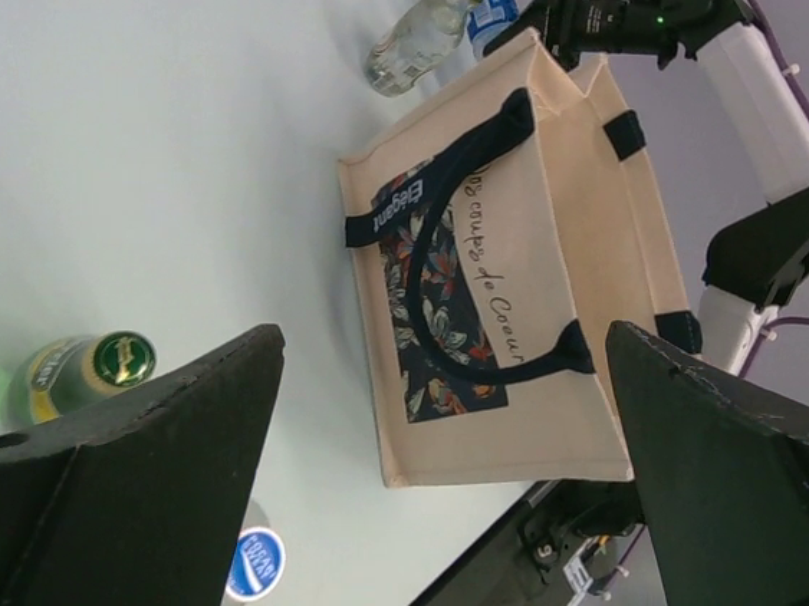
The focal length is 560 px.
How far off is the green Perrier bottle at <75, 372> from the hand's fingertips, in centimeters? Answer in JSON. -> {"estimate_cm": 21.5}
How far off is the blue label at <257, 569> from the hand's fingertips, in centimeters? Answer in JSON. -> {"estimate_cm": 16.6}
